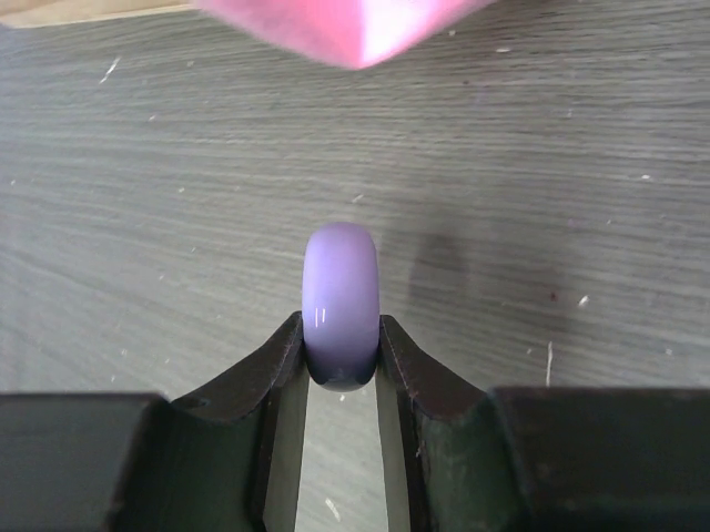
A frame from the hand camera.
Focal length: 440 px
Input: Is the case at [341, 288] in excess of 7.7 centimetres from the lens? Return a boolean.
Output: true
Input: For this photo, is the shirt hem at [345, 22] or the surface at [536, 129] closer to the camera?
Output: the shirt hem at [345, 22]
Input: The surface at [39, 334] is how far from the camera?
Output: roughly 33.8 centimetres
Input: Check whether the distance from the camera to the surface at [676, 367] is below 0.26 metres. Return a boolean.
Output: true
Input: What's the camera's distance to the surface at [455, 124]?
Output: roughly 16.1 centimetres
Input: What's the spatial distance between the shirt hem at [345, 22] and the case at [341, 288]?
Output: roughly 6.4 centimetres
